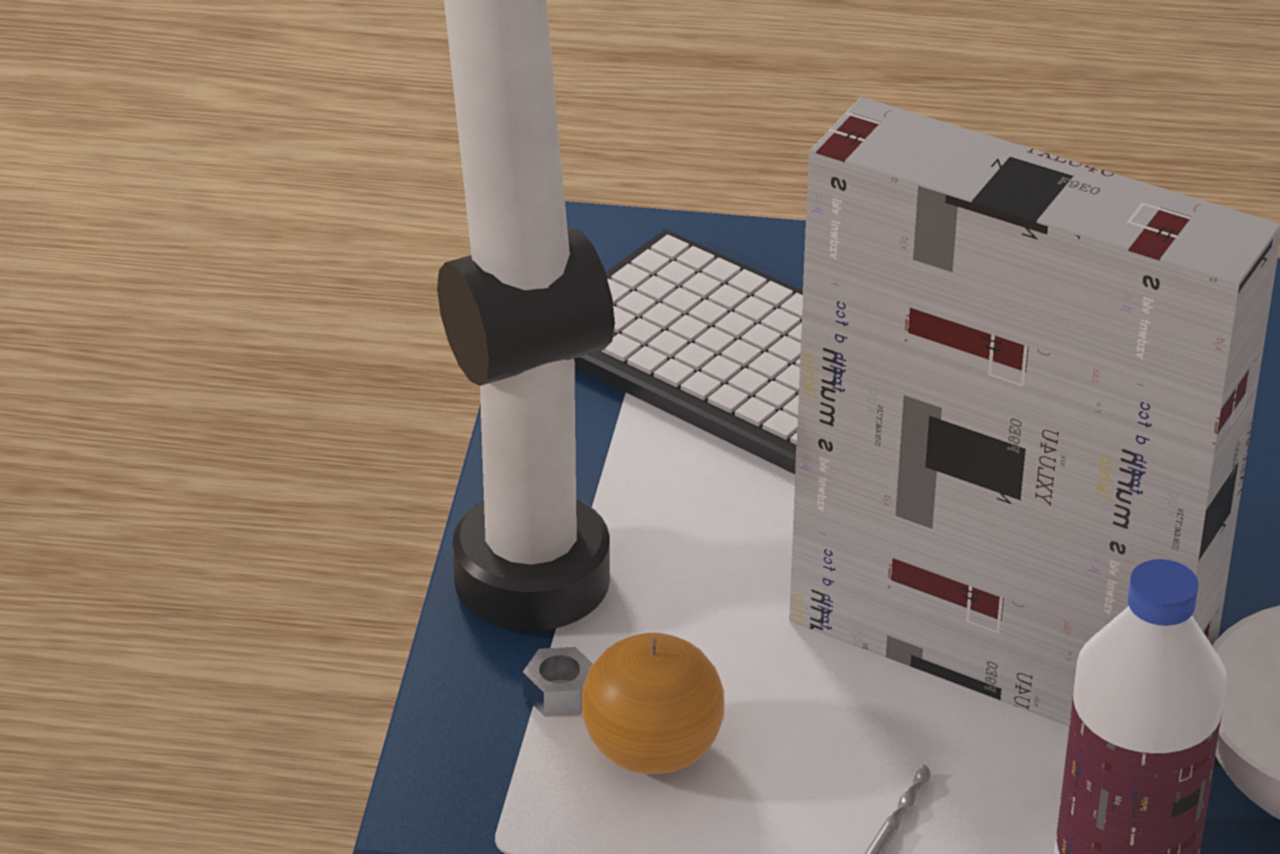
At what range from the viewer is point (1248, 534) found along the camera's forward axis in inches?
67.68

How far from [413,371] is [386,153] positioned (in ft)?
1.159

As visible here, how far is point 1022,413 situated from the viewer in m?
1.500

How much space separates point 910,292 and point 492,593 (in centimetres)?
29.0

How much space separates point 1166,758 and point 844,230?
0.936 ft

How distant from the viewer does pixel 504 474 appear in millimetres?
1610

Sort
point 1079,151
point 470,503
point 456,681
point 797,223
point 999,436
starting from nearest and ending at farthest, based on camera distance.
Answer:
1. point 999,436
2. point 456,681
3. point 470,503
4. point 797,223
5. point 1079,151

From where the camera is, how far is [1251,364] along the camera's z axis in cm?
146.5

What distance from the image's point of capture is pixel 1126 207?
1.442 meters

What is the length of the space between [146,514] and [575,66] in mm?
792

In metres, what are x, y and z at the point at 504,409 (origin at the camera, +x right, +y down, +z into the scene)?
(-0.067, -0.009, 1.583)

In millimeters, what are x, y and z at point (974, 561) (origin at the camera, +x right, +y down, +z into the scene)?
(164, 66, 1569)

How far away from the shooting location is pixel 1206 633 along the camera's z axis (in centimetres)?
156.2

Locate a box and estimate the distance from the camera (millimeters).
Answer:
(1012, 399), 1499 millimeters

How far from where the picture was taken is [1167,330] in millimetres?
1430

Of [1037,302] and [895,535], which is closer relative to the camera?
[1037,302]

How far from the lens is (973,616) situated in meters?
1.591

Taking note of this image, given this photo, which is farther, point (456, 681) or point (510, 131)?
point (456, 681)
